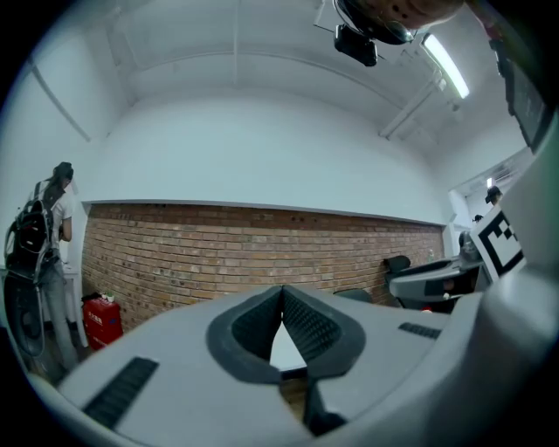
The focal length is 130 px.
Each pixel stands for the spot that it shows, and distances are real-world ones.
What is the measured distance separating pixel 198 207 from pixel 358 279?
145.6 centimetres

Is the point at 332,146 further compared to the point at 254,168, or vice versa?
the point at 332,146

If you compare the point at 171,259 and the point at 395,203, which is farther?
the point at 395,203

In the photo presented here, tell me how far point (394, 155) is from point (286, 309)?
2302 millimetres

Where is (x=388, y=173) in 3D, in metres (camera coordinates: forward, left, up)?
(1.243, -1.280, 0.581)

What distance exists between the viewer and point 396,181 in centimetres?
125.1

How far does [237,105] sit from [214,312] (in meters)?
1.664

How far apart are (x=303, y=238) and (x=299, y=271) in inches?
10.01

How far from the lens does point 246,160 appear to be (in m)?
0.923

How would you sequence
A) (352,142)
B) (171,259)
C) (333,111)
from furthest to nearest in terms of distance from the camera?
(333,111) → (352,142) → (171,259)

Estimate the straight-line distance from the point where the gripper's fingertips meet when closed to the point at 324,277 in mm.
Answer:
987

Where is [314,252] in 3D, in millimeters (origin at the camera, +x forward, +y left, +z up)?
(993, -275, -237)

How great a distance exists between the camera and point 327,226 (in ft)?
3.521

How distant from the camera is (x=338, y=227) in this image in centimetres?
109.0

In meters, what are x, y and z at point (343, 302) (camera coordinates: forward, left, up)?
(0.073, -0.041, -0.052)

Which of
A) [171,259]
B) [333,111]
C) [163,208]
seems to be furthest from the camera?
[333,111]

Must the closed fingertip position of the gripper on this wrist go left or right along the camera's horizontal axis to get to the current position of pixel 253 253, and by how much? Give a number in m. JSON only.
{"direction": "left", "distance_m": 0.192}

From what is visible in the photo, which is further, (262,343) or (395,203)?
(395,203)

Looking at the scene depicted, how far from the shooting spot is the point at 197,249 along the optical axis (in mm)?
845

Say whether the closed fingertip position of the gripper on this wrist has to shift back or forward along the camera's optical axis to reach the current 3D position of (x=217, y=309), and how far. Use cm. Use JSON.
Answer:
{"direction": "back", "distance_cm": 4.5}

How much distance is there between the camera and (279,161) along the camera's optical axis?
970 mm

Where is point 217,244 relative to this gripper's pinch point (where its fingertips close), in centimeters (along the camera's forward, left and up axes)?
(77.1, 45.3, -10.7)

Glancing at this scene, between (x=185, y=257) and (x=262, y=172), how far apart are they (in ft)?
2.726

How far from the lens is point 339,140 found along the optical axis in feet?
3.872

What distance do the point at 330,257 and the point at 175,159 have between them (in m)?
1.479

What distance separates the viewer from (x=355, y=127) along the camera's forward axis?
1.331 meters

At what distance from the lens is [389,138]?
1450 mm
